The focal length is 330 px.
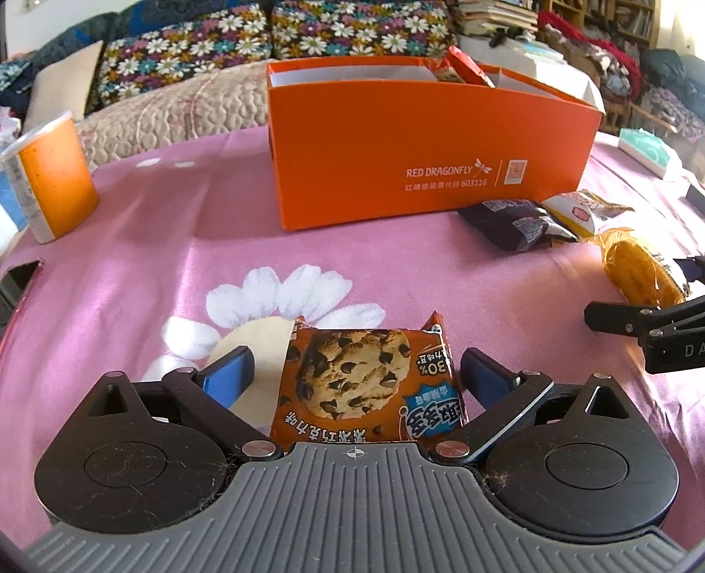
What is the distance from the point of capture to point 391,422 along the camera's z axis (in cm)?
11.2

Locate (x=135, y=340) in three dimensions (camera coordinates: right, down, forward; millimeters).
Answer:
(-129, 37, 156)

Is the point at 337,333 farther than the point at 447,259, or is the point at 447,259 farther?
the point at 447,259

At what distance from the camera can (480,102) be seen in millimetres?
188

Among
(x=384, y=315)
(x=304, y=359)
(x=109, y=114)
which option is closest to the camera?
(x=304, y=359)

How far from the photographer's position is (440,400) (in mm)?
115

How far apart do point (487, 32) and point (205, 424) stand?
1.435m

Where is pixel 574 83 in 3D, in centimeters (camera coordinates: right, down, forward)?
(75.0, -67.1, 81.6)

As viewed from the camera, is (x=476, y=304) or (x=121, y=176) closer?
(x=476, y=304)

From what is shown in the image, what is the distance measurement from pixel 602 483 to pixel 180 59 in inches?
53.61

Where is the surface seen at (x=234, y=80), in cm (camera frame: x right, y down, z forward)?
(-34.2, -53.4, 73.6)

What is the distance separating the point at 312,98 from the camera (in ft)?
0.550

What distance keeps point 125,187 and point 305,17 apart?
3.675ft

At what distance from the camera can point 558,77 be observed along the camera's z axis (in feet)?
2.611

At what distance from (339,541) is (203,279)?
0.186 m

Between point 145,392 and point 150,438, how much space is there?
3.0 cm

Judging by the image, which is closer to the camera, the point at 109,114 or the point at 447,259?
the point at 447,259

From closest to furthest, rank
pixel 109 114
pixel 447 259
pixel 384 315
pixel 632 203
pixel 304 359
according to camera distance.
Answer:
pixel 304 359, pixel 384 315, pixel 447 259, pixel 632 203, pixel 109 114

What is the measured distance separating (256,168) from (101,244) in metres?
0.168

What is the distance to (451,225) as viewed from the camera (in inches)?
9.32

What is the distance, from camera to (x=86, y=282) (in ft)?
0.613

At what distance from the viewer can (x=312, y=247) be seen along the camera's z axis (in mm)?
216

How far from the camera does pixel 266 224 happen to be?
0.235 metres
